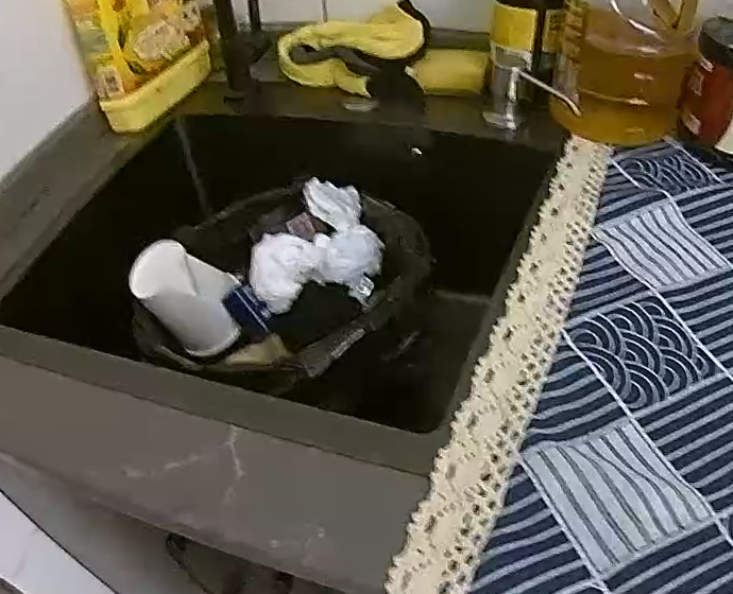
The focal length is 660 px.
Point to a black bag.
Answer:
(391, 283)

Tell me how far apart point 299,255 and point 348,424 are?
212 millimetres

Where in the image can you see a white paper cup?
[184,299]

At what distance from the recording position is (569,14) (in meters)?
0.486

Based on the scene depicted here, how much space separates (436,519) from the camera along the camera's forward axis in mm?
304

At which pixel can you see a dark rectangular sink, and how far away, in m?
(51, 283), 0.549 m

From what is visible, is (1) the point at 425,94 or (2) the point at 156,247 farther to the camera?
(1) the point at 425,94

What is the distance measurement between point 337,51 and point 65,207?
295mm

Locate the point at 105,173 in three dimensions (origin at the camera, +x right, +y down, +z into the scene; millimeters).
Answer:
(-261, -129, 607)

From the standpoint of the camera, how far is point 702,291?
39.4 cm

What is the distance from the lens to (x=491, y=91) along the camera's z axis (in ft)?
1.950

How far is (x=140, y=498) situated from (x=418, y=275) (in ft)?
0.850

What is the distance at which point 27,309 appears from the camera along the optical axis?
0.525m

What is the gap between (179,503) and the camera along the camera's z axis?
0.340 metres

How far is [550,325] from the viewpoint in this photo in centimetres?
38.3

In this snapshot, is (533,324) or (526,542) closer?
(526,542)

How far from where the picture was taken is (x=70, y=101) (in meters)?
0.626

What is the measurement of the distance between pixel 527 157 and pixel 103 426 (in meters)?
0.388

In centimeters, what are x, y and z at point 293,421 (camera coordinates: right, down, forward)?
(-4.2, 6.7, 36.2)

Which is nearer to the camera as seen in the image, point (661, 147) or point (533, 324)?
point (533, 324)
